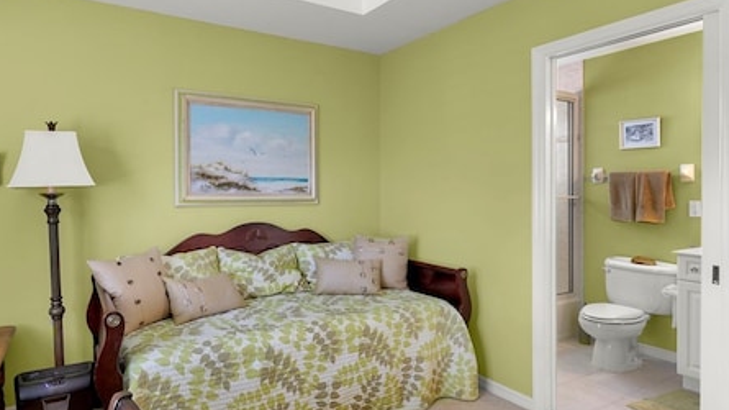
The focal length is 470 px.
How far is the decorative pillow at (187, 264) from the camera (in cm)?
295.9
